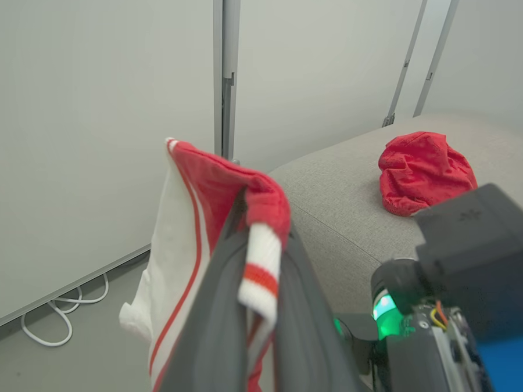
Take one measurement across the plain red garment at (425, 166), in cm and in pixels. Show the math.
True size ~ 15.2 cm
Endpoints: (380, 185), (459, 153)
Size in the image = sqrt((459 - 380)**2 + (185 - 153)**2) = 85 px
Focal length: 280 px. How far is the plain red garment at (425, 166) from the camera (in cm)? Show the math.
Distance = focal length * true size / size in the image = 280 * 15.2 / 85 = 50.1 cm
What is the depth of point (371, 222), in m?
0.47
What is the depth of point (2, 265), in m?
0.52
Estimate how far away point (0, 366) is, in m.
0.54
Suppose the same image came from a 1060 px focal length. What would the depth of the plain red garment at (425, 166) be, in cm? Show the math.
Distance = focal length * true size / size in the image = 1060 * 15.2 / 85 = 189.6 cm
